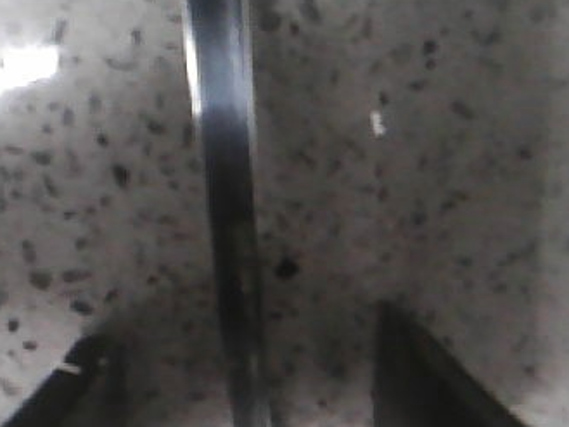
the spot at (360, 353) further than 21 cm from cam
a: No
b: Yes
a
For the log: distance between the spoon handle seen at (223, 166) and the spot at (227, 172)?
0.1 cm
what is distance of the countertop seen at (556, 28) to the camera
a: 11.5 cm
b: 22.9 cm
a
Of the spot at (56, 408) and the spoon handle seen at (223, 166), which has the smaller depth?
a: the spot at (56, 408)
b: the spoon handle seen at (223, 166)
a
How far back from the lens is the spot at (111, 220)?
a: 22.9 cm
b: 11.6 cm
b
Depth of the spot at (59, 101) from the viewer?
a: 16.1 cm
b: 10.9 cm
b
